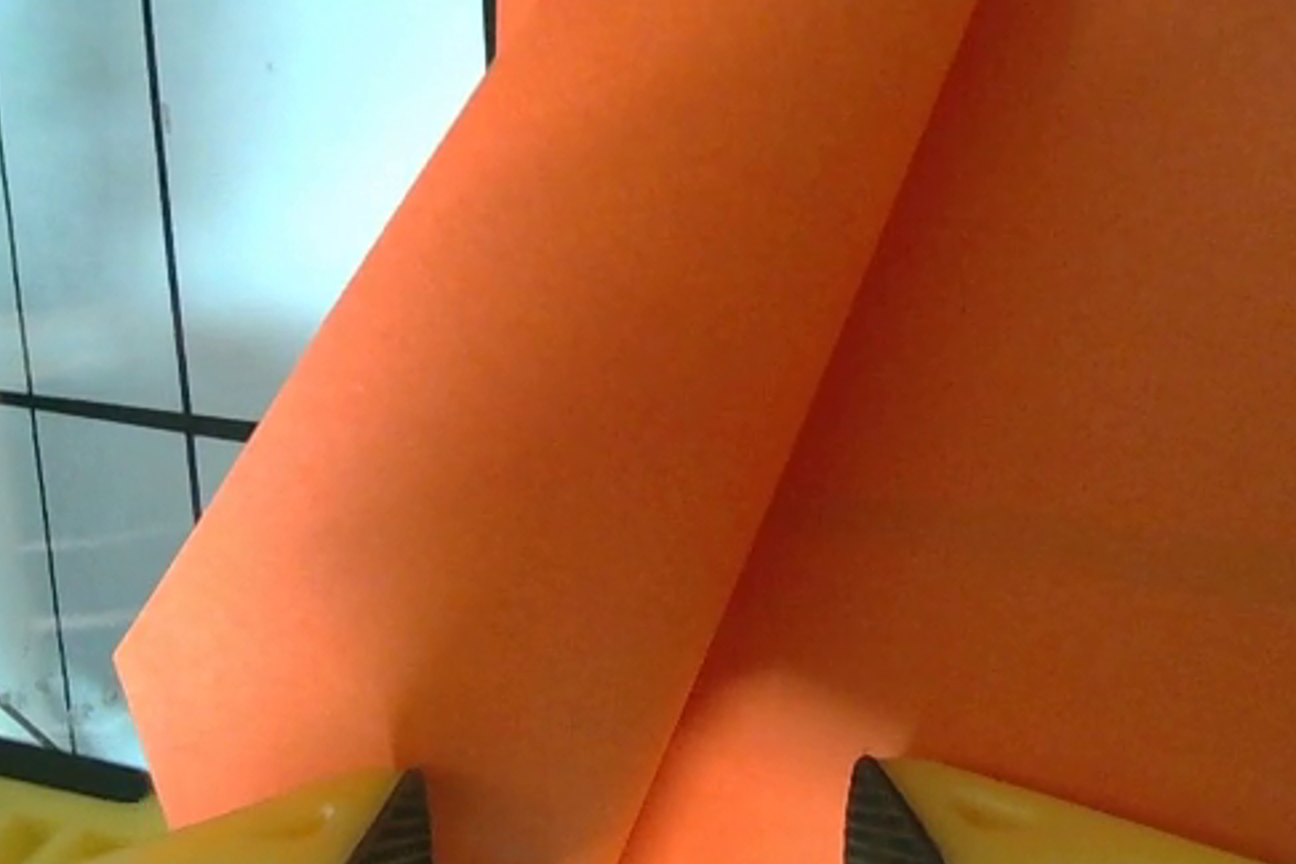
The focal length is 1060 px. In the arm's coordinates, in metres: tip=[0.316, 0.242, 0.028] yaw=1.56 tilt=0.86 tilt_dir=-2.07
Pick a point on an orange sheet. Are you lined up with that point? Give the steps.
Orange sheet: at (462, 566)
Spot straight below the gripper: (768, 758)
Gap right in the picture ≈ -0.006 m
Gap up in the picture ≈ 0.024 m
Picture right, in the arm's axes = (cos(yaw), sin(yaw)) = (cos(1.56), sin(1.56)) = (0.011, 1.000)
Picture up, in the arm's axes = (-sin(yaw), cos(yaw)) = (-1.000, 0.011)
Move = gap right * picture right + gap up * picture up = -0.006 * (0.011, 1.000) + 0.024 * (-1.000, 0.011) = (-0.024, -0.006) m
Goal = tip + move = (0.316, 0.242) + (-0.024, -0.006) = (0.292, 0.236) m
Distance to move = sqrt((-0.024)^2 + (-0.006)^2) = 0.025 m
Lined up (within 0.02 m)? 0.025 >= 0.02, so no
